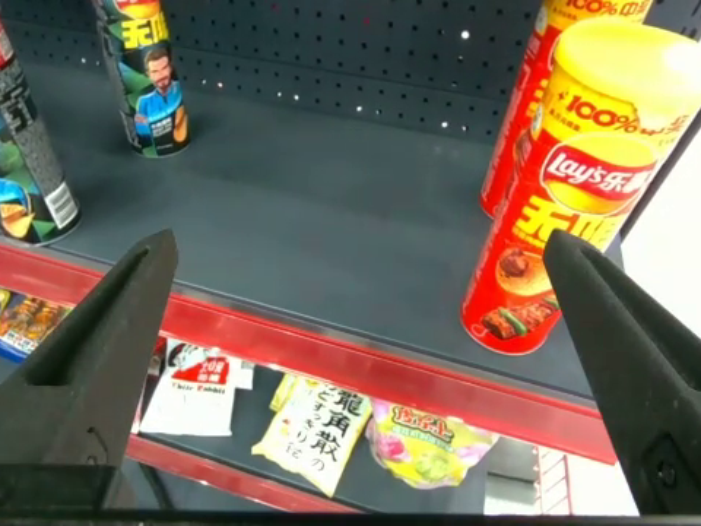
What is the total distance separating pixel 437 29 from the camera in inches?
18.66

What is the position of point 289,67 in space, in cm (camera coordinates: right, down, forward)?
(-7.0, -22.0, 53.7)

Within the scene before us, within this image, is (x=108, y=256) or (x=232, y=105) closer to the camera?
(x=108, y=256)

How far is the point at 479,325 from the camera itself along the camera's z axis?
0.342 m

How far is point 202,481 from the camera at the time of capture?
27.84 inches

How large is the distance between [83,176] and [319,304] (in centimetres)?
28.5

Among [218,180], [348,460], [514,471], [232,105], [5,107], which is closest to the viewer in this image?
[5,107]

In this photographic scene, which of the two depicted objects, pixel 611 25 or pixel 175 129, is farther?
pixel 175 129

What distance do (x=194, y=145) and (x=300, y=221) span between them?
16.7 cm

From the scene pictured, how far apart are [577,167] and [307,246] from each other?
23.2cm

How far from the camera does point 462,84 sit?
50.7cm

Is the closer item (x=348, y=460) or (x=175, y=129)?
(x=175, y=129)

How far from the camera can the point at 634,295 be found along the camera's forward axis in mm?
101

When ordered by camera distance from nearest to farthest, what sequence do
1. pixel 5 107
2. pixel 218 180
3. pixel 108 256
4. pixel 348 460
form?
pixel 5 107 → pixel 108 256 → pixel 218 180 → pixel 348 460

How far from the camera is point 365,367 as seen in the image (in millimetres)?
352

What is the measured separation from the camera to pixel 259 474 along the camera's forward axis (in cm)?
68.0

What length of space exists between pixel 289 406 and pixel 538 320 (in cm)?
48.9

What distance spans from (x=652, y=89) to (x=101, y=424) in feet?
0.731

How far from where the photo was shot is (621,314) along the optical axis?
0.098 meters

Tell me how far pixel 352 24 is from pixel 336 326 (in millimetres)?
321

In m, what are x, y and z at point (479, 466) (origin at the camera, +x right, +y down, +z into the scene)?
(0.187, 0.299, 0.714)

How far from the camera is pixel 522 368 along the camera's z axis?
34.2 cm

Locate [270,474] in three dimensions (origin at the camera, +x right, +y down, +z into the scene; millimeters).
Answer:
(-116, 303, 679)
